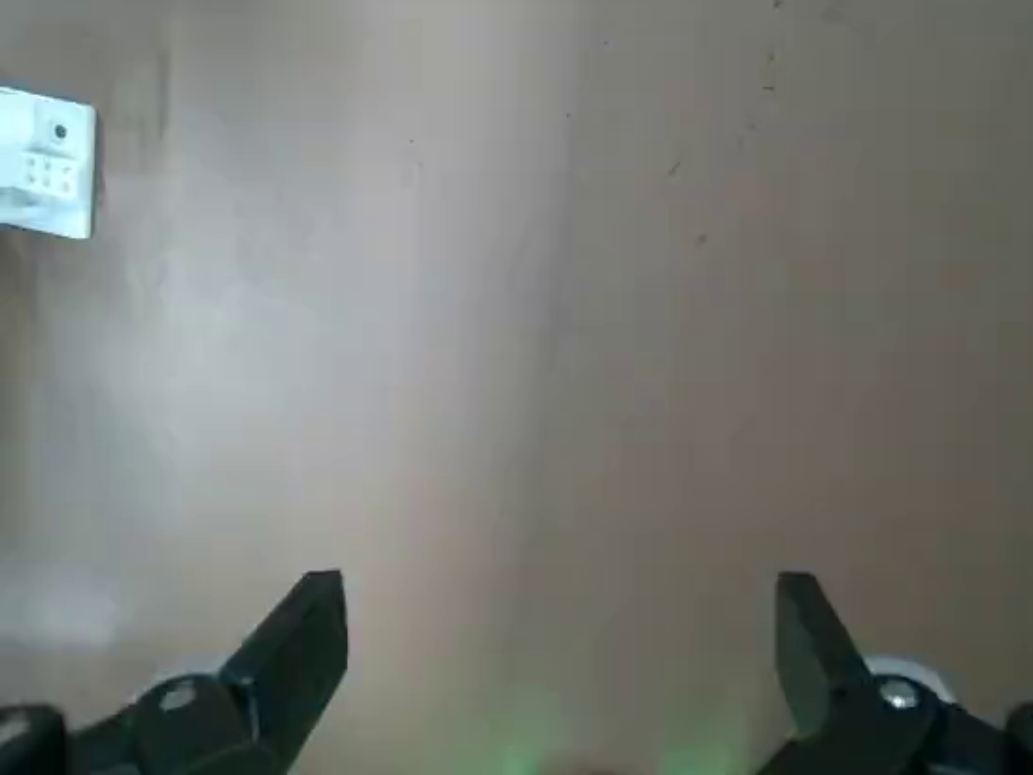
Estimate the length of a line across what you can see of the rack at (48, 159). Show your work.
Physical size ≈ 10.0 cm
Edges: (49, 97), (49, 233)
Apparent size = 233 - 97 = 136 px
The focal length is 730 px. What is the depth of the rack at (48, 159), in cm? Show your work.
Distance = focal length · physical size / apparent size = 730 · 10.0 / 136 = 53.7 cm
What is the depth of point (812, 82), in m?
0.520
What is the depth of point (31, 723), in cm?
9.1
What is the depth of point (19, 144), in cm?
52.8
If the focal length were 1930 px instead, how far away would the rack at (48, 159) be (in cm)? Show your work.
Distance = focal length · physical size / apparent size = 1930 · 10.0 / 136 = 141.9 cm
